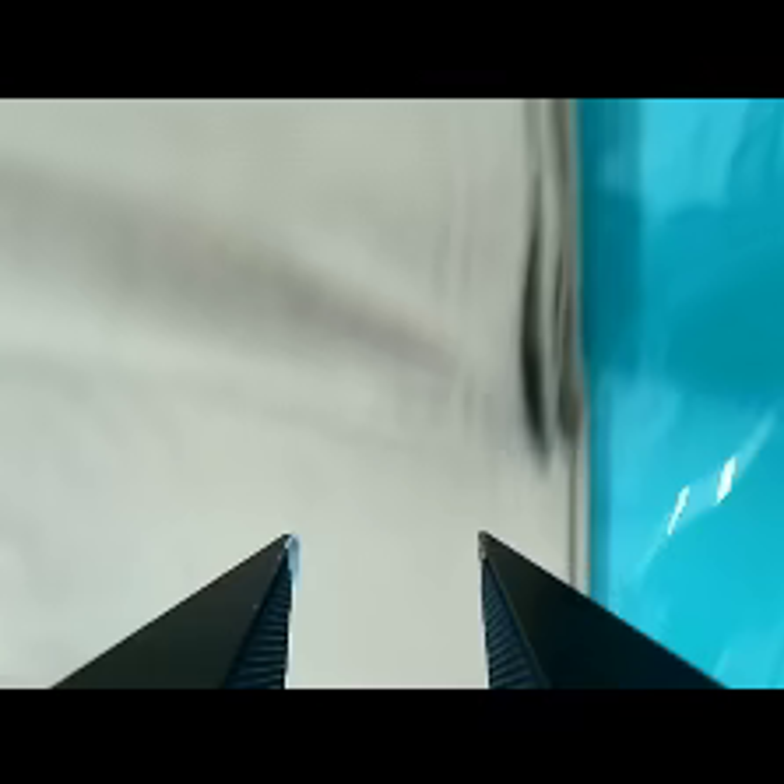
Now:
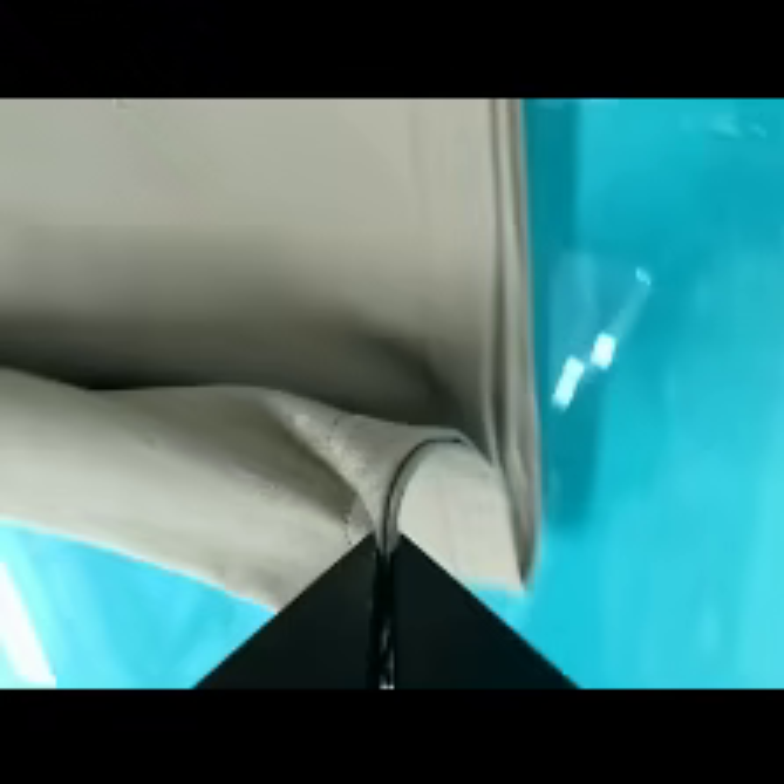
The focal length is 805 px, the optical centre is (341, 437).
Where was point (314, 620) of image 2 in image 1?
on the gripper
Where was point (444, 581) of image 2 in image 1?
on the gripper
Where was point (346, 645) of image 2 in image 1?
on the gripper
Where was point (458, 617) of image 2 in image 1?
on the gripper
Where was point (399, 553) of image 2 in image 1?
on the gripper
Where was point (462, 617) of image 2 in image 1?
on the gripper
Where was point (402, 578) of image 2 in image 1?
on the gripper
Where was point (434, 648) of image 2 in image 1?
on the gripper
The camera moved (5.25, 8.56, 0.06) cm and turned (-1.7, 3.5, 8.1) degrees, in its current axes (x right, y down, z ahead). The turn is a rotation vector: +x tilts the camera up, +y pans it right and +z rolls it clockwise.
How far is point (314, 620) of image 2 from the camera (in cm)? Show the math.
In image 1: it moves with the camera, so can't triangulate
Depth by eye ≈ 12.5 cm
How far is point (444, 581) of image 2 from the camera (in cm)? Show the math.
In image 1: it moves with the camera, so can't triangulate
Depth by eye ≈ 14.3 cm
